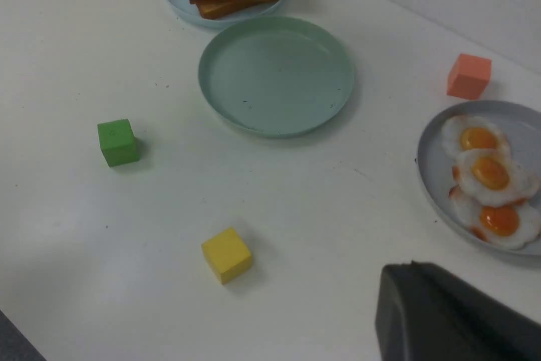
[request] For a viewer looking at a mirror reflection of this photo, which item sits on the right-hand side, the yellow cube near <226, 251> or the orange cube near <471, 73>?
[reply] The yellow cube.
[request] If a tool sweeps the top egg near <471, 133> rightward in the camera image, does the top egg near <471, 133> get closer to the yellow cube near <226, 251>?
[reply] No.
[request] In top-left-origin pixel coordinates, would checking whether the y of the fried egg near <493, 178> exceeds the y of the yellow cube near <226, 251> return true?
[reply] No.
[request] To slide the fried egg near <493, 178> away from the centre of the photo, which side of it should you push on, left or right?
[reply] Left.
